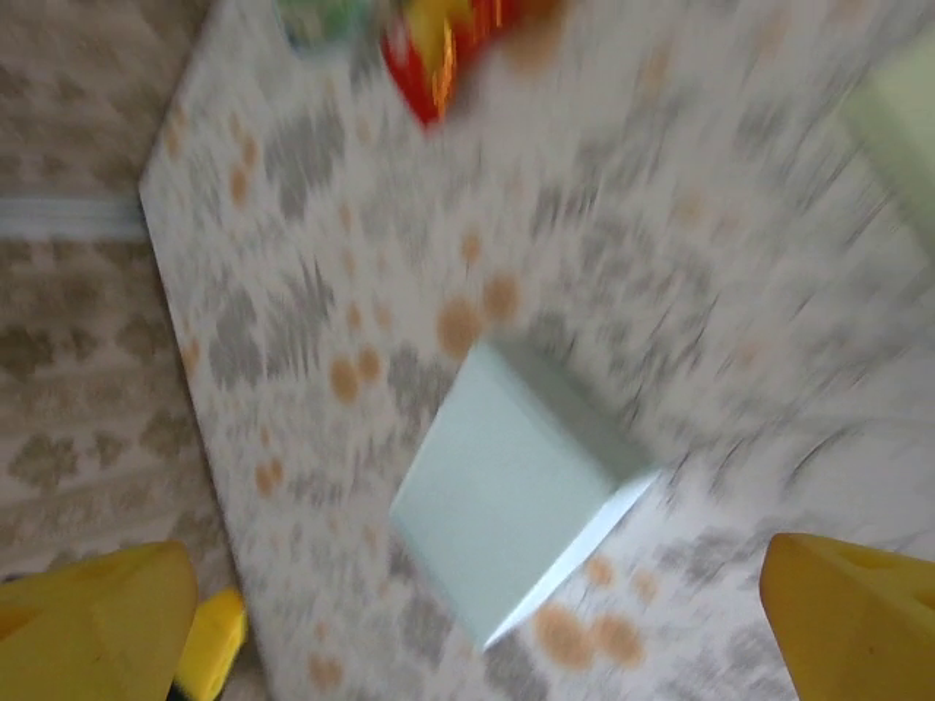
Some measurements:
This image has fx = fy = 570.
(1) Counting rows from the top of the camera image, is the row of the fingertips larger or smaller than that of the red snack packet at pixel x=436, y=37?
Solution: larger
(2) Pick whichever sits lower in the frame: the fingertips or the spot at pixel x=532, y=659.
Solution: the spot at pixel x=532, y=659
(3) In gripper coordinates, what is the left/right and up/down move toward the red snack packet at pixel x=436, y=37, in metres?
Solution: left 0.019 / up 0.096
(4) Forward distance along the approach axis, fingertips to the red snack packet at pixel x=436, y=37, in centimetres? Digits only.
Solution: 28.8
